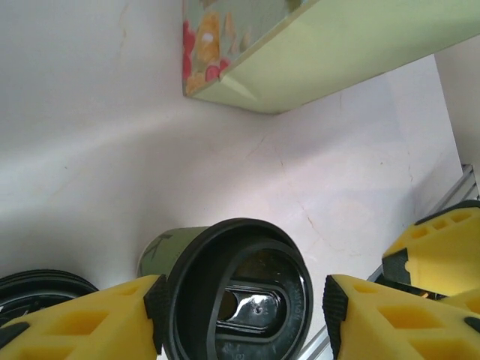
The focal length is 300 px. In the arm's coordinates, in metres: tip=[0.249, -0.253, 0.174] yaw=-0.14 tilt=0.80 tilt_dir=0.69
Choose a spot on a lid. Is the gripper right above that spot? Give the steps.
Lid: at (238, 296)
Where the gripper would land: (183, 266)
Gap right in the image ≈ 0.023 m
Gap up in the image ≈ -0.015 m
Image right, in the arm's axes = (cos(yaw), sin(yaw)) = (cos(-0.14), sin(-0.14)) = (0.990, -0.140)
Image up, in the arm's axes = (-sin(yaw), cos(yaw)) = (0.140, 0.990)
Move = gap right * image right + gap up * image up = 0.023 * (0.990, -0.140) + (-0.015) * (0.140, 0.990) = (0.021, -0.018) m
New position = tip + move = (0.249, -0.253) + (0.021, -0.018) = (0.270, -0.271) m
Length of the move = sqrt(0.021^2 + (-0.018)^2) = 0.028 m
Lined up (within 0.02 m)? 0.028 >= 0.02, so no
